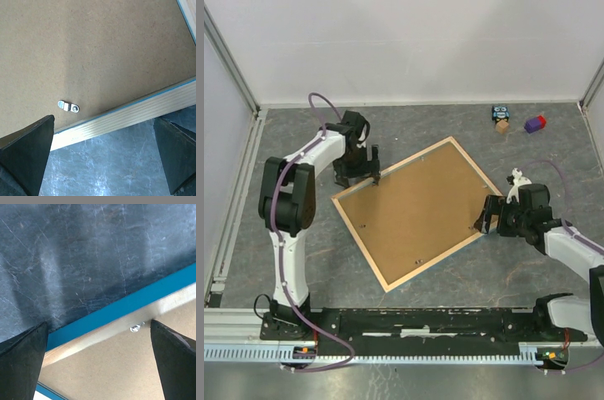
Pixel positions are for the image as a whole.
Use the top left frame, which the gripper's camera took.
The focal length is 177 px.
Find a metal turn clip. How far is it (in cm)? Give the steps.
Pixel: (68, 106)
Opposite edges: (57, 103), (79, 110)
Size in pixels = sqrt((79 - 57)**2 + (110 - 103)**2) = 23 px
True size ~ 2.3 cm
Depth = focal length * true size / size in pixels = 177 * 2.3 / 23 = 17.7 cm
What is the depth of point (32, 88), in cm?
19.6
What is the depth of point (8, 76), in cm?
20.6
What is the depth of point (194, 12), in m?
0.114
